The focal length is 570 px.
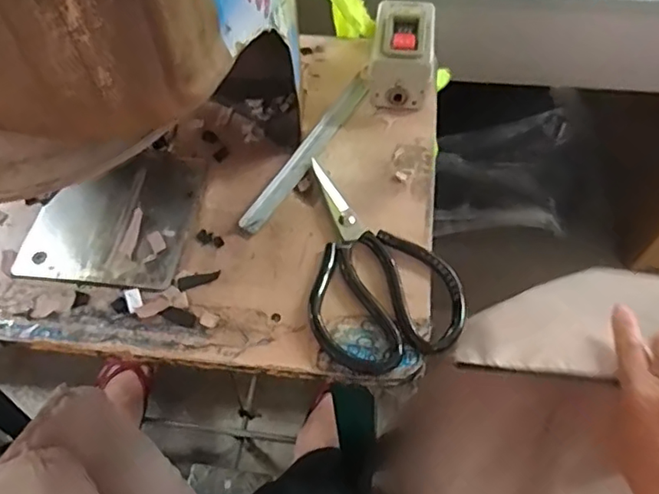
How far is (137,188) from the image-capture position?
0.470 meters

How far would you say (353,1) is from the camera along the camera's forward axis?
0.439m

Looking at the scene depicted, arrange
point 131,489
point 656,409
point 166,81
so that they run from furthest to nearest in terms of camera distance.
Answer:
point 131,489 > point 656,409 > point 166,81

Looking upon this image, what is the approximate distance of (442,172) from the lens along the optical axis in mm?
967

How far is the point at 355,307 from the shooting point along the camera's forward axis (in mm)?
409

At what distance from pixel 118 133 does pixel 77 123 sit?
16 mm

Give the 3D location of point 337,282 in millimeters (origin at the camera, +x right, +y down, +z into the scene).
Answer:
(6, 26, 418)

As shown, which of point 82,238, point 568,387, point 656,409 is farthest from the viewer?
point 568,387

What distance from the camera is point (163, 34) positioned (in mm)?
214

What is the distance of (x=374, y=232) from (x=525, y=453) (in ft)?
0.774

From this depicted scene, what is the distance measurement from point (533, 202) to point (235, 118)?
0.623 metres

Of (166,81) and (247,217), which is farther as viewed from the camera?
(247,217)

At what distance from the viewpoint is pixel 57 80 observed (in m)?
0.217

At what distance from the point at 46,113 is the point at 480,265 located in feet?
3.067

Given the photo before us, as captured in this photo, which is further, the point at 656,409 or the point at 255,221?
the point at 255,221

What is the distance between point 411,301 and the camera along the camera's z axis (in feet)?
1.345

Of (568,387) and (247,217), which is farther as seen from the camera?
(568,387)

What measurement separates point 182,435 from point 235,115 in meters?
0.755

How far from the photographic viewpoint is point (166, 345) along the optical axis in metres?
0.399

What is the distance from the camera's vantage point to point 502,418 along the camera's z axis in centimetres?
51.0

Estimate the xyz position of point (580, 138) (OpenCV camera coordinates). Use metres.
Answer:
(0.503, -0.217, 1.164)

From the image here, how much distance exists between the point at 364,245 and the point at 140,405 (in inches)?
25.33

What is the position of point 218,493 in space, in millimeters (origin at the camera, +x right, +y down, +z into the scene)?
(-175, 387, 889)
